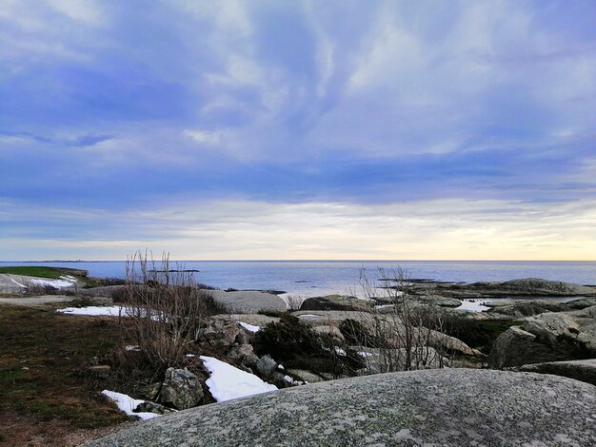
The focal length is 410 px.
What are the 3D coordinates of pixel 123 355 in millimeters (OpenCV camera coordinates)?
(-3416, 2578, 8086)

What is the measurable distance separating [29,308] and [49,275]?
1318 inches

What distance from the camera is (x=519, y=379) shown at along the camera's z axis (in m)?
3.90

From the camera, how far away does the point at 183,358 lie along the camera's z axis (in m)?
8.12

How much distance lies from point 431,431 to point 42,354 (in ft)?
29.0

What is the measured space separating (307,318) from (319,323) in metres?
2.56

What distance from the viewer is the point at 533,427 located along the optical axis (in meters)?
3.06

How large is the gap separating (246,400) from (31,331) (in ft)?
32.6

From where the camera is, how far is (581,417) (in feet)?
10.5

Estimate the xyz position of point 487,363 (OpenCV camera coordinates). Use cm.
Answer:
(503, 372, 1095)

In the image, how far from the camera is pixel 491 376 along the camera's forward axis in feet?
13.2

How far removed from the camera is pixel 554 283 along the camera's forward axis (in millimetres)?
47406

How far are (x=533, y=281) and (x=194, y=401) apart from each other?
51.6 m

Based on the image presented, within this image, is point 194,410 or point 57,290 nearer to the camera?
point 194,410

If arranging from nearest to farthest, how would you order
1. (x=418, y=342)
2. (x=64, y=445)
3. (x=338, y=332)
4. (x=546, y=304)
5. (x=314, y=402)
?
1. (x=314, y=402)
2. (x=64, y=445)
3. (x=418, y=342)
4. (x=338, y=332)
5. (x=546, y=304)

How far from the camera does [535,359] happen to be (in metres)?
9.59

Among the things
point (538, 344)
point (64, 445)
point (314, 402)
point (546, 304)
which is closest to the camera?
point (314, 402)

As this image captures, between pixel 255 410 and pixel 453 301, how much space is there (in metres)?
33.9

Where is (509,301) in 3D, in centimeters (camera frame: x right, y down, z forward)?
(1817, 674, 3547)

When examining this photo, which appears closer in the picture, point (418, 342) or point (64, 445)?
point (64, 445)

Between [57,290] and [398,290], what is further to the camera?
[57,290]

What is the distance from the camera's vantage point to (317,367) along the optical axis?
33.4ft

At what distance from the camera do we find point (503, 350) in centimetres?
1003
